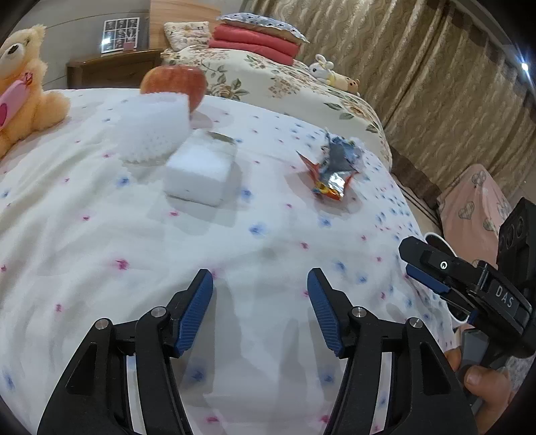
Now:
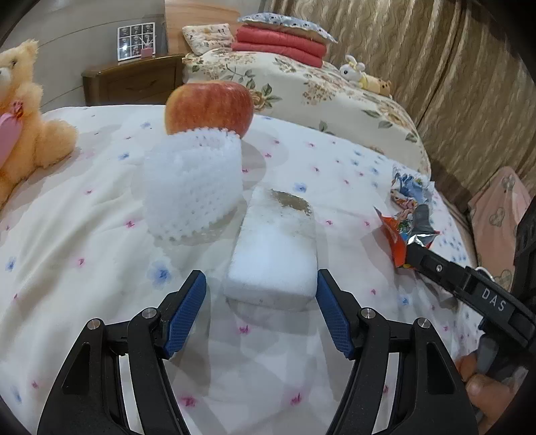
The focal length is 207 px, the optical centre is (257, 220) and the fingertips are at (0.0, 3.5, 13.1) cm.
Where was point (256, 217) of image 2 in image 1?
[191, 142]
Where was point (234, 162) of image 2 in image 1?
[182, 112]
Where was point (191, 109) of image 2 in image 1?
[158, 82]
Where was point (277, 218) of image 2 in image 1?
[207, 143]
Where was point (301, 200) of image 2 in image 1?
[228, 137]
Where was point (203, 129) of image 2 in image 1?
[164, 92]
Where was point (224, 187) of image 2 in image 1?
[174, 127]
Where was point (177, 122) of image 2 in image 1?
[148, 92]
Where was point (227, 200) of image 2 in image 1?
[176, 139]
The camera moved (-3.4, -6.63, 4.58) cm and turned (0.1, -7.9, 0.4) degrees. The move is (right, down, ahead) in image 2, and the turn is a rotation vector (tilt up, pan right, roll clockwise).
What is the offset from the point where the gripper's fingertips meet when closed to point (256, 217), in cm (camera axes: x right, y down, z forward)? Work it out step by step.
Match in image 1: (191, 142)
Lens distortion: too large to triangulate
Depth ≈ 12.7 cm
Right of the camera = (x − centre x) × depth / focal length = (256 − 257) × 12.7 / 207 = -0.1 cm
Down from the camera = (y − centre y) × depth / focal length = (217 − 220) × 12.7 / 207 = -0.2 cm
From the fingertips = (right, down, depth) − fingertips = (-0.1, -0.2, 12.7) − (0.0, 3.5, 13.1) = (-0.1, -3.7, -0.4) cm
Would the fingertips close on that exact spot? no
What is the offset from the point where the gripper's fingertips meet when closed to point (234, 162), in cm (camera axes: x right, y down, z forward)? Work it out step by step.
Match in image 1: (182, 112)
Lens distortion: too large to triangulate
Depth ≈ 13.6 cm
Right of the camera = (x − centre x) × depth / focal length = (234 − 257) × 13.6 / 207 = -1.5 cm
Down from the camera = (y − centre y) × depth / focal length = (162 − 220) × 13.6 / 207 = -3.8 cm
From the fingertips = (right, down, depth) − fingertips = (-1.5, -3.8, 13.6) − (0.0, 3.5, 13.1) = (-1.5, -7.3, 0.5) cm
Would the fingertips close on that exact spot? no
